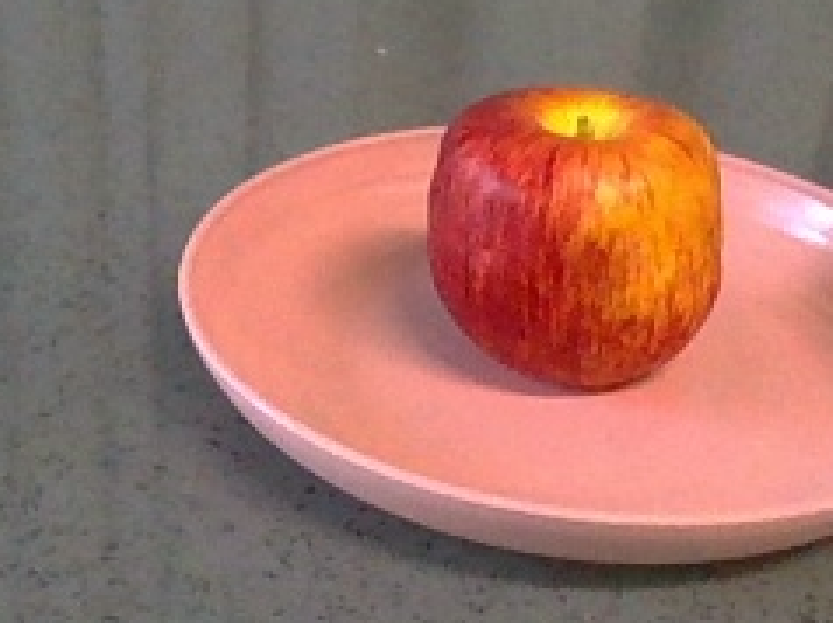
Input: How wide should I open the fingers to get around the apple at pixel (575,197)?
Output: 66 mm
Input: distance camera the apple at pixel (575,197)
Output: 303 mm
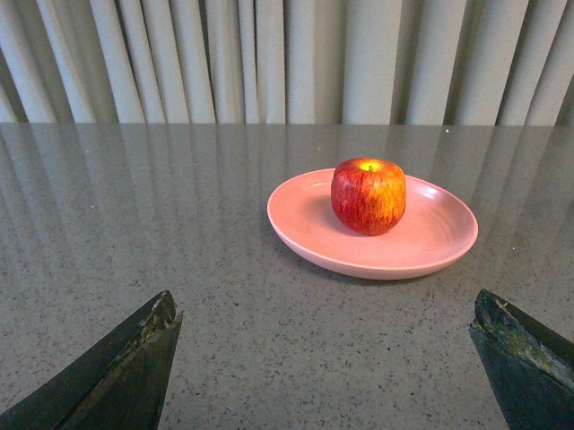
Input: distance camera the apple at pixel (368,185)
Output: 305 mm
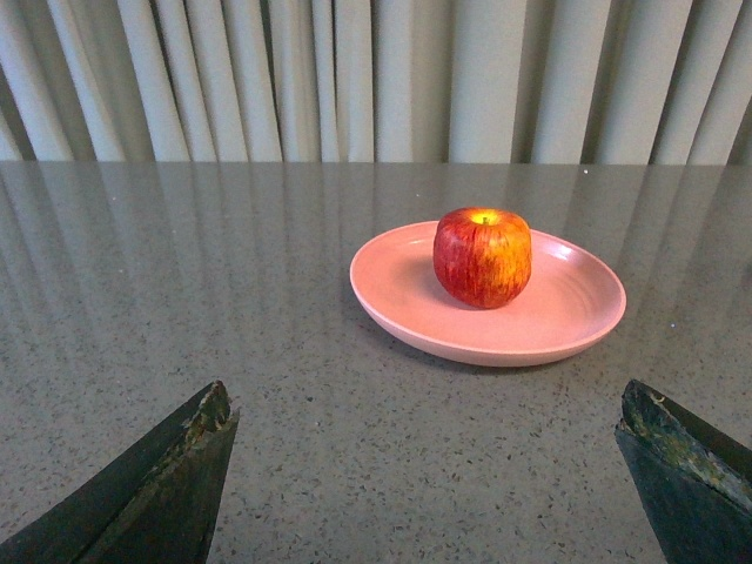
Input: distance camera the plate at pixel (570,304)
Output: 342 mm
